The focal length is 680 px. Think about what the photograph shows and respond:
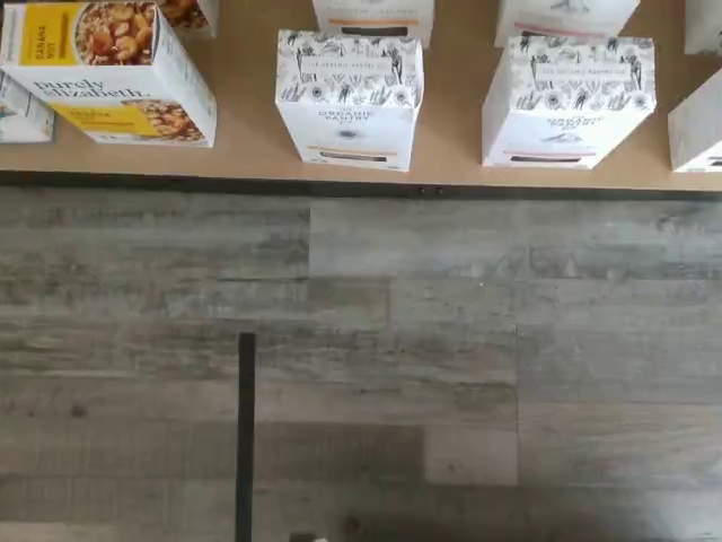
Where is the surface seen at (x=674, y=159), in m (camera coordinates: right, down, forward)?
(0.327, -0.133, 0.737)

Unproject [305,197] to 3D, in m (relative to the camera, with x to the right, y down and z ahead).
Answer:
(-0.080, -0.106, 0.830)

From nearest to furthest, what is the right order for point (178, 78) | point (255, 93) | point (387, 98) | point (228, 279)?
point (387, 98)
point (178, 78)
point (255, 93)
point (228, 279)

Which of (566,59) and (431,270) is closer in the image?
(566,59)

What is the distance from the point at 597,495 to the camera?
771 mm

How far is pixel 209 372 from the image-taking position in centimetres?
80.4

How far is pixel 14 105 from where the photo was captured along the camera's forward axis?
27.22 inches

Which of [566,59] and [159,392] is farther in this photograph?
[159,392]

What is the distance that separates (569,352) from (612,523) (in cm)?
19.3

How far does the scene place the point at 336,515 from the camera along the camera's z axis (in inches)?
30.65

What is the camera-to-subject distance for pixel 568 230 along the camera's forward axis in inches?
31.97

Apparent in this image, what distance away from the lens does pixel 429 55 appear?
0.771 meters

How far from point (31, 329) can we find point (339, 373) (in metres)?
0.372

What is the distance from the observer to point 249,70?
30.38 inches

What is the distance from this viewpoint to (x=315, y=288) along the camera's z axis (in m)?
0.813

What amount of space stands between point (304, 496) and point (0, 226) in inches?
19.31

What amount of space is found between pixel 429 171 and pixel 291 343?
25.7 centimetres

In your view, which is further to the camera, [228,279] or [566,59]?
[228,279]

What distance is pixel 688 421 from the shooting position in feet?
2.557

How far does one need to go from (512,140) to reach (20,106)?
49.8cm

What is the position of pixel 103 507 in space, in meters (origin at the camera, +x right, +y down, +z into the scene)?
(-0.308, 0.257, 0.789)

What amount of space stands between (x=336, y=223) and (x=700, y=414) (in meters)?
0.474

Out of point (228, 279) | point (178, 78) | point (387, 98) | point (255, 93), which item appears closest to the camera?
point (387, 98)
